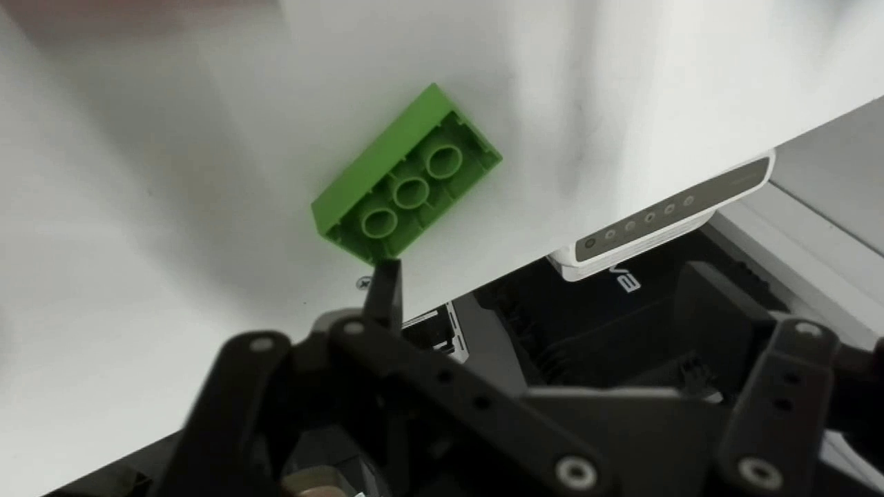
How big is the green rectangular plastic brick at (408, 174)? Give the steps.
Actual size ≈ 6.6 cm
Endpoints: (335, 243), (467, 120)
Size in pixels = sqrt((467 - 335)^2 + (243 - 120)^2) = 180 px
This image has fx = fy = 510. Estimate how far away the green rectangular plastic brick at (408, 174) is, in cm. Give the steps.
Distance from the camera = focal length * actual size / size in pixels = 510 * 6.6 / 180 = 18.7 cm
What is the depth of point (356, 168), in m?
0.187
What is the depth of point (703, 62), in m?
0.214
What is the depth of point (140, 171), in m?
0.165
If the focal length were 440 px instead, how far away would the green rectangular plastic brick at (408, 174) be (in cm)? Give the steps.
Distance from the camera = focal length * actual size / size in pixels = 440 * 6.6 / 180 = 16.1 cm
